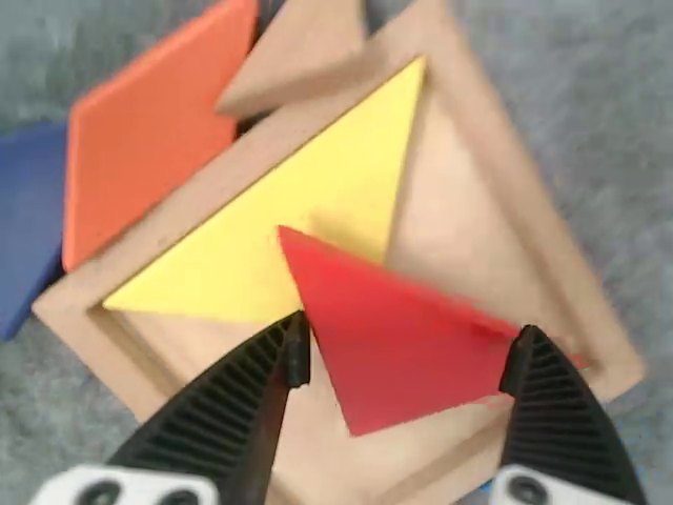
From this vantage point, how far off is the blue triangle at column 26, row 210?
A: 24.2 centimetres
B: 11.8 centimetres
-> B
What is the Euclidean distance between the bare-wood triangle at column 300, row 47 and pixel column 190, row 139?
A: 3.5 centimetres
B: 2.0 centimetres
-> A
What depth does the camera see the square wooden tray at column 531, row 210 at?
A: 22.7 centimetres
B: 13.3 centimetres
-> B
